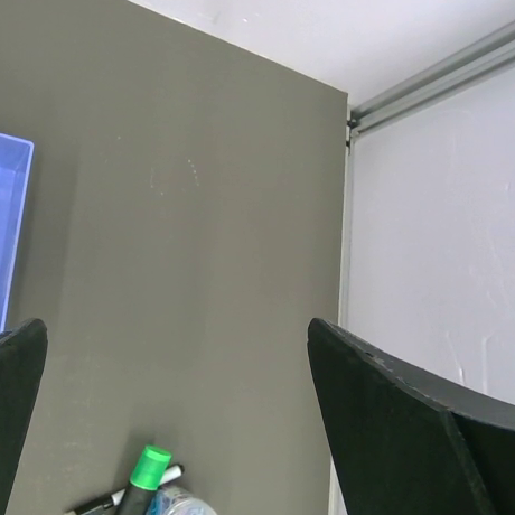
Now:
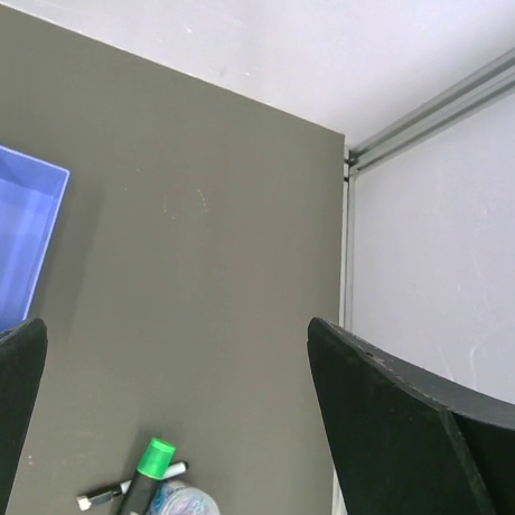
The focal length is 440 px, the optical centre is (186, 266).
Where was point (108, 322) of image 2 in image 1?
[90, 319]
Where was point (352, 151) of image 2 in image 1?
[354, 112]
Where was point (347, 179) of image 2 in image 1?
[348, 144]
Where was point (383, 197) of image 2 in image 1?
[387, 164]
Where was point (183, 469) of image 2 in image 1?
[178, 473]
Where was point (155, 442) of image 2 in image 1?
[148, 451]
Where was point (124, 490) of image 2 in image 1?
[116, 502]
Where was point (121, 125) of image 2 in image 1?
[97, 83]
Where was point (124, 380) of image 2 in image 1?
[112, 382]
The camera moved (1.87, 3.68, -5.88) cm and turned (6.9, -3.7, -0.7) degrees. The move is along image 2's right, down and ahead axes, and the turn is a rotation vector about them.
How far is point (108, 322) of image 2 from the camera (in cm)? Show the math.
Match in image 1: (90, 319)
Lens distortion: small
Without the rotation = (90, 319) rotated by (-6.9, 3.7, 0.7) degrees = (117, 372)
Shift in y = 372 - 322 = 50 px
Pixels from centre = 372 - 266 = 106 px
Depth = (focal length · move down - pixels from centre · move ahead) / shift = (440 · 3.68 - 106 · (-5.88)) / 50 = (1619.2 - (-623.28)) / 50 = 2242.48 / 50 = 44.8 cm
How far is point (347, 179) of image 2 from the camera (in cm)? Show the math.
Match in image 1: (348, 144)
Lens distortion: small
Without the rotation = (348, 144) rotated by (-6.9, 3.7, 0.7) degrees = (378, 199)
Shift in x = 378 - 347 = 31 px
Pixels from centre = 378 - 186 = 192 px
Depth = (focal length · move right - pixels from centre · move ahead) / shift = (440 · 1.87 - 192 · (-5.88)) / 31 = (822.8 - (-1128.96)) / 31 = 1951.76 / 31 = 63.0 cm
